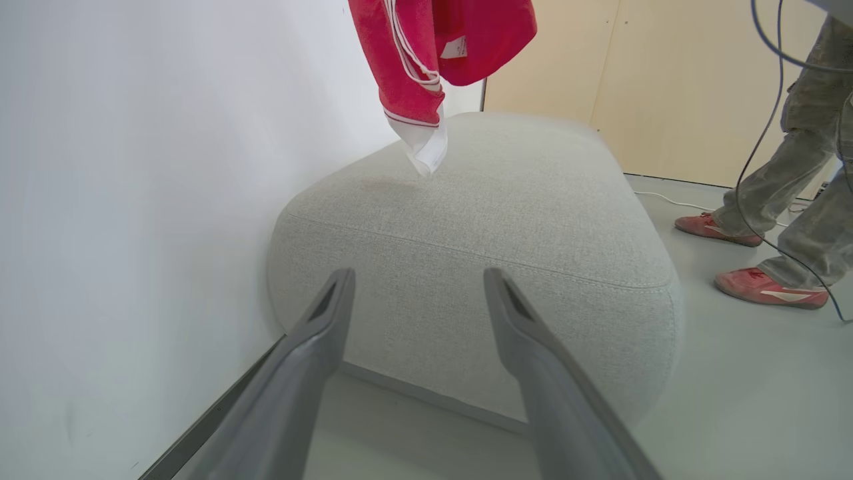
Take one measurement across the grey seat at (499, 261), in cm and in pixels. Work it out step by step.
Real span ~ 51.7 cm
Opposite edges: (297, 194), (684, 323)
Apparent span = sqrt((684 - 297)**2 + (323 - 194)**2) = 408 px
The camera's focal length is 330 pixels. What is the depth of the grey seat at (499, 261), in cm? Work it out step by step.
Depth = focal length * real span / apparent span = 330 * 51.7 / 408 = 41.8 cm
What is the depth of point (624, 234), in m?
0.382
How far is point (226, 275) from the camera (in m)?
0.477
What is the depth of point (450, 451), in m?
0.500
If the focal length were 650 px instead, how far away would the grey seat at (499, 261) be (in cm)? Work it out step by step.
Depth = focal length * real span / apparent span = 650 * 51.7 / 408 = 82.4 cm
